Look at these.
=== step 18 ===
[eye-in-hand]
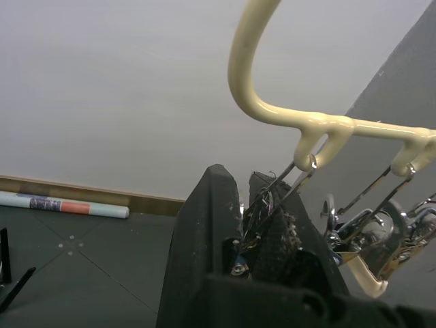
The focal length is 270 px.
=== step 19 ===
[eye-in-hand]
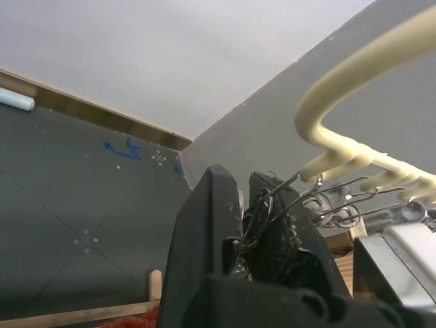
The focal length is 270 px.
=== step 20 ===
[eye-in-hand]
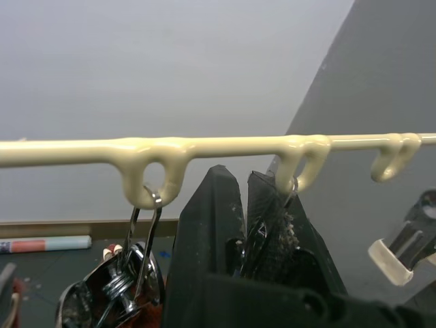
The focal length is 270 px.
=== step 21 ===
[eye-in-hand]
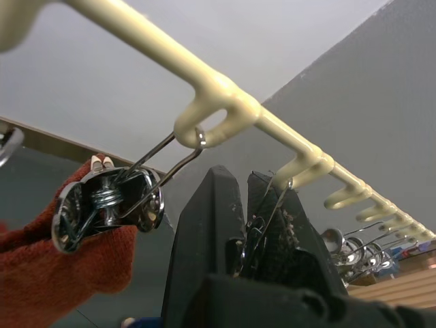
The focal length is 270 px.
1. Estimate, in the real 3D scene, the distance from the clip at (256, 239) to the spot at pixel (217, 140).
Roughly 3.0 cm
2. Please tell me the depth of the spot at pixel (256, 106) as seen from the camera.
Roughly 7.3 cm
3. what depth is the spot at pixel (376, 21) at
Roughly 72.5 cm
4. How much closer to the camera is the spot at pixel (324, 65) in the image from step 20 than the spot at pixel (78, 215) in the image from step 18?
13.4 cm
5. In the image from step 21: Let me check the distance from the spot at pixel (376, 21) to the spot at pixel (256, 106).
Roughly 86.9 cm
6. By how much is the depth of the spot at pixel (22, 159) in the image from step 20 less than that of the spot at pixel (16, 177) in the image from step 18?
78.7 cm
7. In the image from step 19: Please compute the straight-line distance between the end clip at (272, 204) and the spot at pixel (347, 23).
Roughly 95.1 cm
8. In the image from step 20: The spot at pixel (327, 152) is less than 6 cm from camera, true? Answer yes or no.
No
